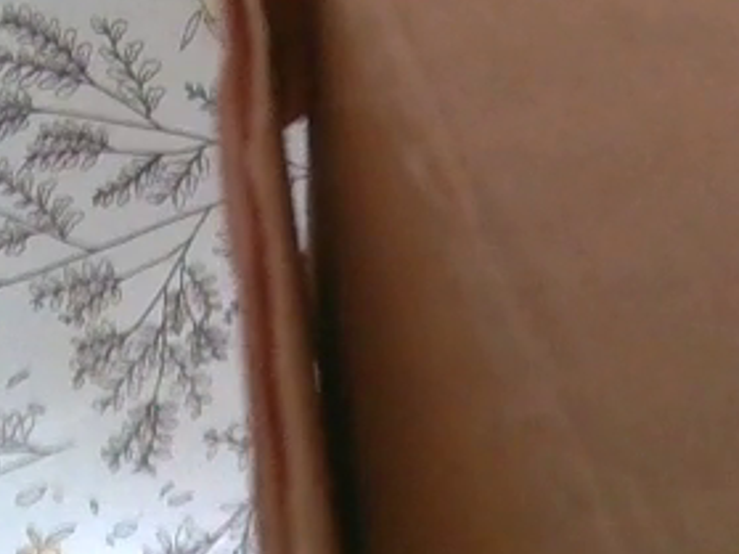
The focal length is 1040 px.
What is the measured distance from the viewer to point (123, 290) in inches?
8.97

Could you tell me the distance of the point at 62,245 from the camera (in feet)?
0.722

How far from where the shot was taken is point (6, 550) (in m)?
0.231

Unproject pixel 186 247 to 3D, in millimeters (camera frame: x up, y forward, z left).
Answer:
(7, 232, 41)

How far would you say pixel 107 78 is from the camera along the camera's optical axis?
216mm

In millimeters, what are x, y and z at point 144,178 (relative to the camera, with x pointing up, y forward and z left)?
(21, 224, 49)

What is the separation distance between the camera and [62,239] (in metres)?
0.220

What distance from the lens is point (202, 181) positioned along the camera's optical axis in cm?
23.0

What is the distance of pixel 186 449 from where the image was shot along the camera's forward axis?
0.797ft

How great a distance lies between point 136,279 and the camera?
0.750ft

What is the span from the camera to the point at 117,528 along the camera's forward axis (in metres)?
0.240

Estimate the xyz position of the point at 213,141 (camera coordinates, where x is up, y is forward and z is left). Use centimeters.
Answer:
(3.0, 22.9, 3.5)
